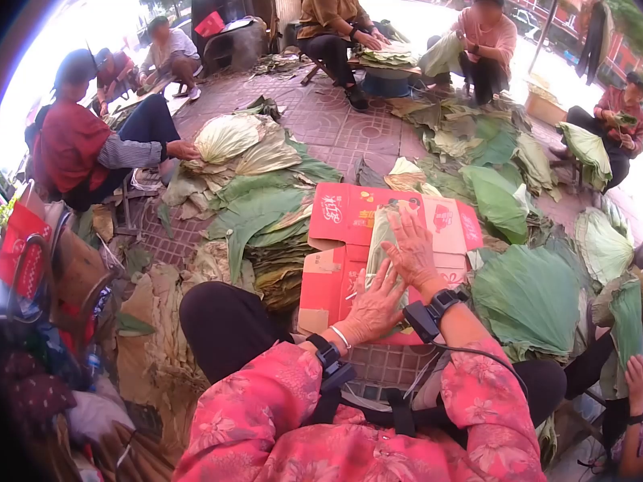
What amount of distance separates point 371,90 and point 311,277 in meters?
1.412

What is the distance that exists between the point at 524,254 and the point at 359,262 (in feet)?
1.563

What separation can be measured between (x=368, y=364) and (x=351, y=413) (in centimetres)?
36.1

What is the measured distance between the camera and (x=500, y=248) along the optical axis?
2.136ft

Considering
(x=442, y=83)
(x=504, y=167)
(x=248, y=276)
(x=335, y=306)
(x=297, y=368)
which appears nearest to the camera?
(x=297, y=368)

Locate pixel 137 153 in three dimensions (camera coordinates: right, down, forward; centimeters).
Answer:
(-70.7, -32.8, 69.4)

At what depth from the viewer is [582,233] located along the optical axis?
0.708 m

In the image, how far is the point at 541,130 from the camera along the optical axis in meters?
1.156

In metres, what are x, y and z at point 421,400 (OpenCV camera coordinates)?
(0.261, 0.437, 0.530)

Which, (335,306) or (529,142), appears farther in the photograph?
(529,142)

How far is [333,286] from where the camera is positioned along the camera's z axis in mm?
518

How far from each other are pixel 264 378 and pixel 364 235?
37.4 centimetres

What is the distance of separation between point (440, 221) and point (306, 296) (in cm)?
38.6

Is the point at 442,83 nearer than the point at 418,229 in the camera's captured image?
No

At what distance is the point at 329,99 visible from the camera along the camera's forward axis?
1295 mm

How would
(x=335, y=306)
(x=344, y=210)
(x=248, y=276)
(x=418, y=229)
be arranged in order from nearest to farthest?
(x=418, y=229), (x=335, y=306), (x=344, y=210), (x=248, y=276)

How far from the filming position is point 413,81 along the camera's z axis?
4.235ft

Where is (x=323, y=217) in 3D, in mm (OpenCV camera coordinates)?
(3, -54, 583)

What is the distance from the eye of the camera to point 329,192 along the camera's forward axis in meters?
0.627

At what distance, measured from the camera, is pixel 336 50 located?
0.935 m

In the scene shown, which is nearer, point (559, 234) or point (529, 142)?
point (559, 234)

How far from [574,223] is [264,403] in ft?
5.054

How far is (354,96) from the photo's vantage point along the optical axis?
120.4cm
